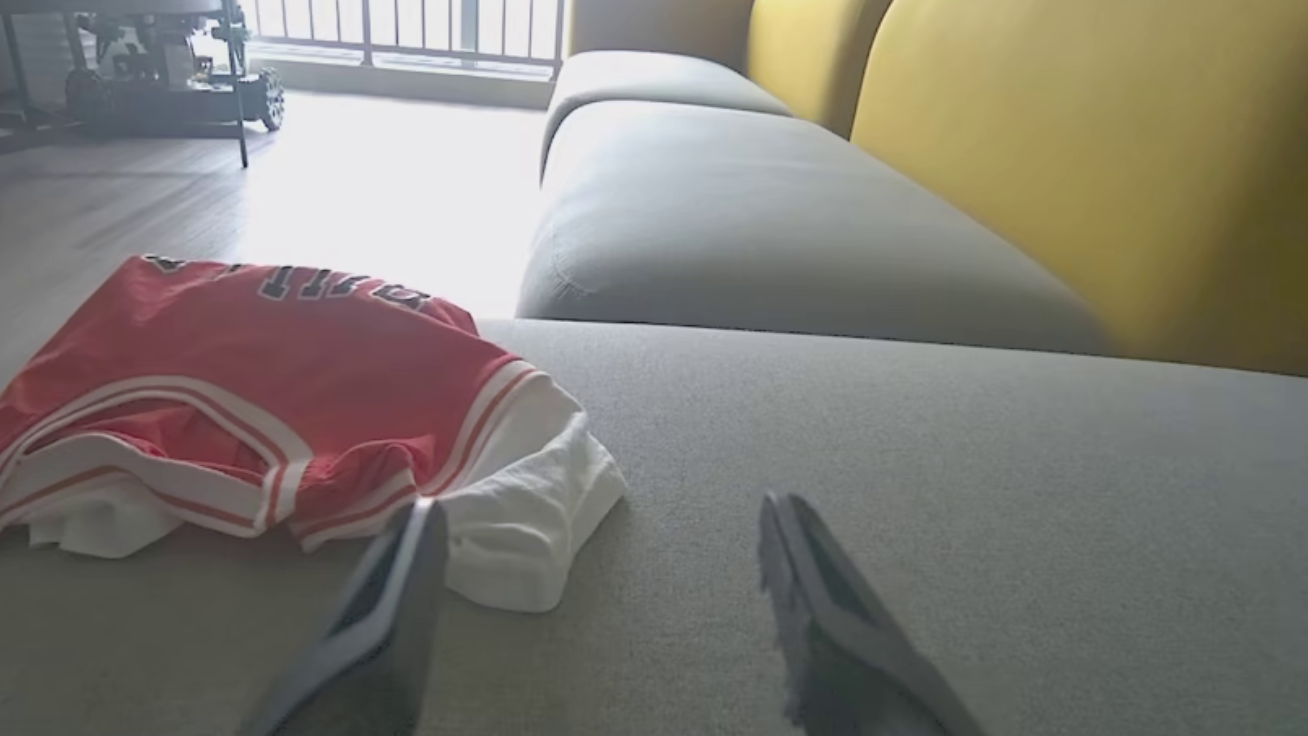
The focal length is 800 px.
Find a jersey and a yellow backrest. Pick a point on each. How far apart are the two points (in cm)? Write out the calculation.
Jersey: pixel (241, 395), depth ≈ 35.6 cm
Yellow backrest: pixel (1232, 140), depth ≈ 67.1 cm
Offset in the image plane ≈ 75.4 cm
Depth offset = 67.1 - 35.6 = 31.5 cm
Distance = √(offset in the image plane² + depth offset²) = √(75.4² + 31.5²) = 81.7 cm
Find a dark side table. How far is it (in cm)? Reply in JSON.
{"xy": [49, 0], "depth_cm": 186.8}
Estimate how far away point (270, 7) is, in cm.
370.4
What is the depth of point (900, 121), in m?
1.39
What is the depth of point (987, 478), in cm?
37.2
